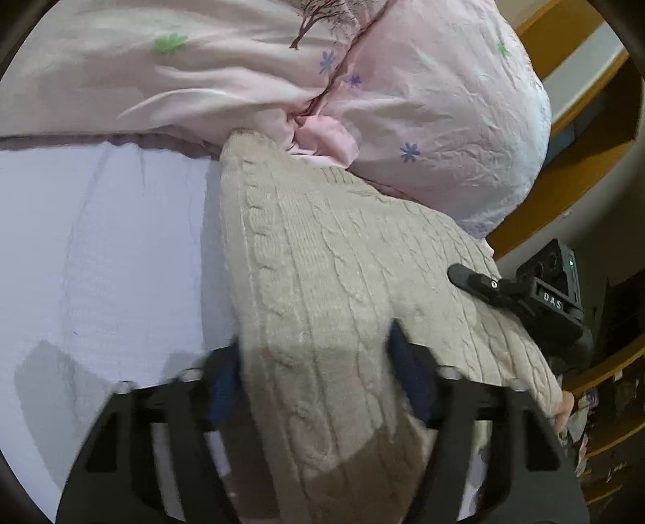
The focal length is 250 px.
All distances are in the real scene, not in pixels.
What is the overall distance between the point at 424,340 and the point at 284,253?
86 millimetres

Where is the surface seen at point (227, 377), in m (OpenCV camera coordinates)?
(-0.035, 0.042, 0.081)

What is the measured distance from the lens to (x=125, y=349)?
0.261 ft

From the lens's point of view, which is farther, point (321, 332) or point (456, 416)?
point (321, 332)

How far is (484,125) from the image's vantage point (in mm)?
207

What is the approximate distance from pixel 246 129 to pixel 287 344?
150mm

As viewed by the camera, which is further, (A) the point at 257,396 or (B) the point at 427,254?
(B) the point at 427,254

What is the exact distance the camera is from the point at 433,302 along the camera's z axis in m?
0.14

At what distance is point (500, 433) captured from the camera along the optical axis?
5.1 centimetres

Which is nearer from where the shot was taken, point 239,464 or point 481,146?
point 239,464

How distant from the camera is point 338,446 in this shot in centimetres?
7.8

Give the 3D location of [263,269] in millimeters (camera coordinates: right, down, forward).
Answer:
(-25, 3, 106)

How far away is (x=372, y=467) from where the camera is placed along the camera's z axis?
0.07 m

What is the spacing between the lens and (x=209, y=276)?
0.12m

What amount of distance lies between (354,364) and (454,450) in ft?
0.19

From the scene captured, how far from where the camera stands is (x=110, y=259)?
0.09 m

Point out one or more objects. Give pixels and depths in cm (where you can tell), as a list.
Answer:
- beige cable-knit sweater [335, 282]
- white bed sheet [113, 250]: 9.4 cm
- pink floral duvet [363, 81]: 19.2 cm

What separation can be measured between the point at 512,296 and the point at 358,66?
0.25m
